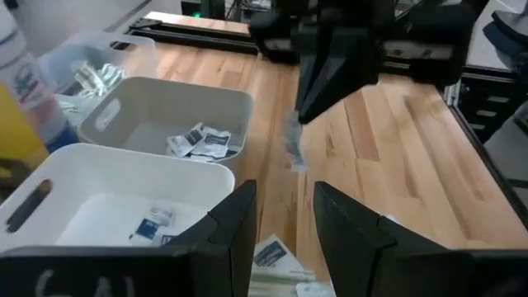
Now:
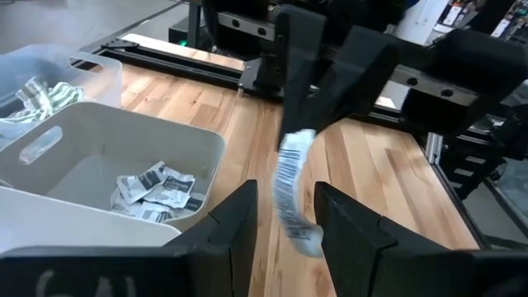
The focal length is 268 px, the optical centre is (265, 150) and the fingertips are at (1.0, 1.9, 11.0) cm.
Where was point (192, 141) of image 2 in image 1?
[225, 102]
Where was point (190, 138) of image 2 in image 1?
[223, 99]
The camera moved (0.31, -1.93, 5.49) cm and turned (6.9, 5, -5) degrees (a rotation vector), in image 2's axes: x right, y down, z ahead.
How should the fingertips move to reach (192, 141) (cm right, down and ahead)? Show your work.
Same point in image 1: (225, 102)
Lens distortion: small
Without the rotation = (225, 102) rotated by (-6.9, -5, 5) degrees = (204, 130)
Disparity in x = 204 - 192 = 12 px
Pixels from centre = 204 - 265 = -61 px
Depth = (focal length * move right - pixels from centre * move ahead) / disparity = (268 * 0.31 - (-61) * 5.49) / 12 = (83.08 - (-334.89)) / 12 = 417.97 / 12 = 34.8 cm
Right of the camera = (x - centre x) * depth / focal length = (192 - 265) * 34.8 / 268 = -9.5 cm
Down from the camera = (y - centre y) * depth / focal length = (141 - 150) * 34.8 / 268 = -1.2 cm
From the fingertips = (right, down, depth) - fingertips = (-9.5, -1.2, 34.8) - (1.0, 1.9, 11.0) = (-10.5, -3.1, 23.8) cm
Between the fingers? no
